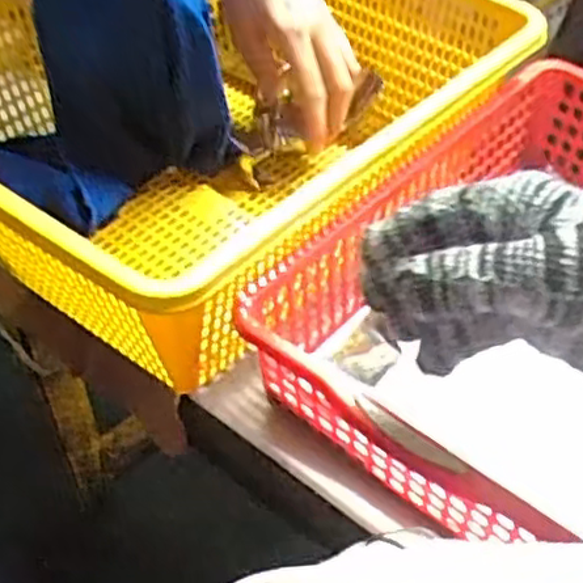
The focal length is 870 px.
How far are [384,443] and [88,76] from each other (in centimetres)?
34.7

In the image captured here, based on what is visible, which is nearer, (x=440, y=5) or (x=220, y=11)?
(x=440, y=5)

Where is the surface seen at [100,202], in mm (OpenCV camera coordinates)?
(-132, -60, 624)

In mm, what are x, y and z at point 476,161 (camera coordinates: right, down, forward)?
(137, -95, 646)

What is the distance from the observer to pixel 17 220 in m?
0.47

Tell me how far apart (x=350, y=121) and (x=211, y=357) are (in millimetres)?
277

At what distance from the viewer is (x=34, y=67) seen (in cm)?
65.2

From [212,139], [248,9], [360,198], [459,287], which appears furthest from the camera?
[248,9]

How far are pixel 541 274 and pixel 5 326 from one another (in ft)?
1.57

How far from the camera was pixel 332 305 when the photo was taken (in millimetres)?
568

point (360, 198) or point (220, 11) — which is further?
point (220, 11)

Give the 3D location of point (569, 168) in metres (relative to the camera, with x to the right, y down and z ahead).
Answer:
(0.224, -0.098, 0.698)

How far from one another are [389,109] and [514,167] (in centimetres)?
11.8

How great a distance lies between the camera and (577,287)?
12.75 inches

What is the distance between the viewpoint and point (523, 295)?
0.33m

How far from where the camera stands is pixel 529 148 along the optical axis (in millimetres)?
681

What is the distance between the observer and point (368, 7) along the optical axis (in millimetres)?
707

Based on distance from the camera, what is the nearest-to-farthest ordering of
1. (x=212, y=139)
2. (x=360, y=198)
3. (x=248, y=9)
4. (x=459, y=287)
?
1. (x=459, y=287)
2. (x=360, y=198)
3. (x=212, y=139)
4. (x=248, y=9)

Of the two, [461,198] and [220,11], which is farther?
[220,11]

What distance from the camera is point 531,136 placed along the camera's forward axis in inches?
26.57

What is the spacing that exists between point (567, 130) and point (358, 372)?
11.01 inches

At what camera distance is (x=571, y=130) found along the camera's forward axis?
27.03 inches

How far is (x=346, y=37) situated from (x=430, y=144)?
0.623ft
